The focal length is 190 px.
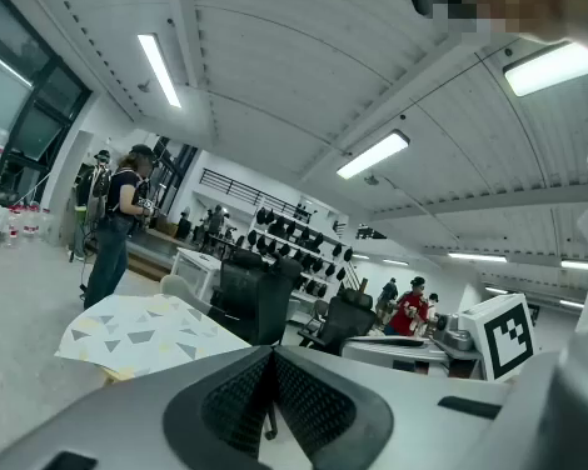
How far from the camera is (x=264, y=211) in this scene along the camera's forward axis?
121.86 inches

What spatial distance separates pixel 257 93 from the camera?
6.621ft

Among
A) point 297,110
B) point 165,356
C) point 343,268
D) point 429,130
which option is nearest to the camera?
point 165,356

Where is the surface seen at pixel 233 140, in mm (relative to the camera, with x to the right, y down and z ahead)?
(-1111, -1810, 3300)

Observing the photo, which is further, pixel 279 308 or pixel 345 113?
pixel 345 113

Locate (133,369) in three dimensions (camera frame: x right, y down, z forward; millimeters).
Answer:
(-426, 354, 323)

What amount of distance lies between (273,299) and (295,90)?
2156 mm

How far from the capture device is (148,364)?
37.1cm

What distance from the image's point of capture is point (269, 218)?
3120 millimetres

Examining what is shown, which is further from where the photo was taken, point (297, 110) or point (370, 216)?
point (370, 216)

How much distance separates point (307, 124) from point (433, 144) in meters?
1.549

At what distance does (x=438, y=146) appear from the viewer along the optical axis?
1821 mm

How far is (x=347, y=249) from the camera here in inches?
137.52

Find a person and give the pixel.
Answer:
(114, 239)

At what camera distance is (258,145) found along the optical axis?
3.261m

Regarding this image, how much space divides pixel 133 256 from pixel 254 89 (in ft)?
10.608

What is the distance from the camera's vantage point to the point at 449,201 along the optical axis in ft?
8.637

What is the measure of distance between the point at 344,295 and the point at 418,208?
2417 millimetres
